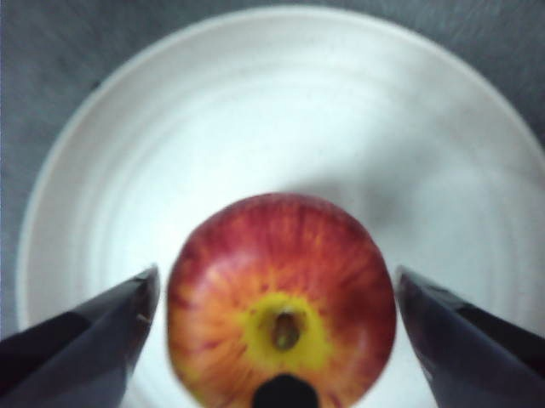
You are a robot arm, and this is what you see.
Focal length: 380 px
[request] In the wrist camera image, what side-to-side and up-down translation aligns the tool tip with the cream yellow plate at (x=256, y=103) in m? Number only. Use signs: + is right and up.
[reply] -0.009, +0.054
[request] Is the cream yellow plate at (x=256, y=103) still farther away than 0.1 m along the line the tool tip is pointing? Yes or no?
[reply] no
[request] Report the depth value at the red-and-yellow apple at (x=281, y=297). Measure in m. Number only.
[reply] 0.097
